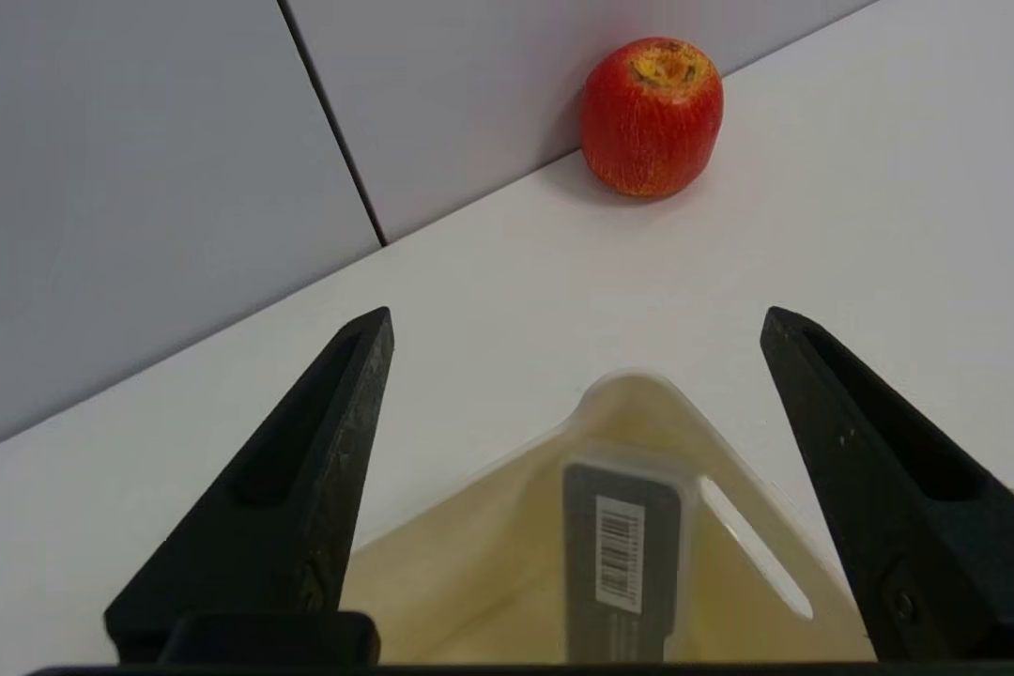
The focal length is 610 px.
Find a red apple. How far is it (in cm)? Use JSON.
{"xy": [653, 87], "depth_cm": 30.5}
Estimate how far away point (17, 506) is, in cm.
28.7
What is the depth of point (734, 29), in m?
0.39
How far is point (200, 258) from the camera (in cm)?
29.6
